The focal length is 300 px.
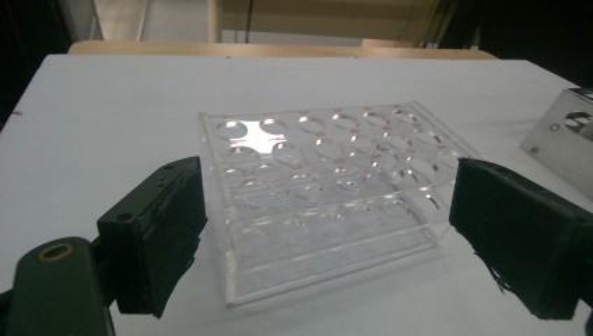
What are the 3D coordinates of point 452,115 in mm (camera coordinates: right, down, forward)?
(196, -66, 380)

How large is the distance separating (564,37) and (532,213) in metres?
1.42

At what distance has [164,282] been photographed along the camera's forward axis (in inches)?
2.85

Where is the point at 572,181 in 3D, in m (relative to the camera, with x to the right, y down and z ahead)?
(0.276, 0.013, 0.301)

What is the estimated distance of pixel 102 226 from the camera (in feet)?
0.20

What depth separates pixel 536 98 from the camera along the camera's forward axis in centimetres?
46.1

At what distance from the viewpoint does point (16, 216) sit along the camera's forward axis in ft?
0.61

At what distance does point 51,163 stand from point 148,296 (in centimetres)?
21.7

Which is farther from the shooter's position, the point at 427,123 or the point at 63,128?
the point at 63,128

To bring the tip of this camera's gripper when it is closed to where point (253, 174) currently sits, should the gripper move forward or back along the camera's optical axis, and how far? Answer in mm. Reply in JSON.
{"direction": "forward", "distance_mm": 32}

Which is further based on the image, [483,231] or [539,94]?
[539,94]

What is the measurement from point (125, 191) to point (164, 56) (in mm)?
230

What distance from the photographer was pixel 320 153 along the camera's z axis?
0.539 feet

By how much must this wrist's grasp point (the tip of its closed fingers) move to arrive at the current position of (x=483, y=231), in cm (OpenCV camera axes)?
(4.6, 1.7, -2.2)

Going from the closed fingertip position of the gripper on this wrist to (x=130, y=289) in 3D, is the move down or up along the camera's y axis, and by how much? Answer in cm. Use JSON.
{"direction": "down", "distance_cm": 2.5}

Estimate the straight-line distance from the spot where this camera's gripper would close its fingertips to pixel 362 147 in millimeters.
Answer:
73

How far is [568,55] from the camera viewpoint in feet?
3.48

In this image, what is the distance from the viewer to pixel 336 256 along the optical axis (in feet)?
0.65

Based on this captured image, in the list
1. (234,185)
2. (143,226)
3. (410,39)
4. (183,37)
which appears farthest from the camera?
(183,37)

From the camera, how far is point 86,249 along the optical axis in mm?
60

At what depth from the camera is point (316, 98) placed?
1.178 feet

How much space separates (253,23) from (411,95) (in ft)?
4.30

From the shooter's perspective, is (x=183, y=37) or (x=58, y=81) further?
(x=183, y=37)

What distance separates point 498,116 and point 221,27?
1.41 m

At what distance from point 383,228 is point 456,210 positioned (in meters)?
0.09

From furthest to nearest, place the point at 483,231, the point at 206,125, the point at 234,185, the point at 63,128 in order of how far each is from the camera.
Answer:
the point at 63,128
the point at 206,125
the point at 234,185
the point at 483,231

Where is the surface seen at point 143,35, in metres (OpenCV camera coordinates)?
(-1.096, -0.949, 2.164)
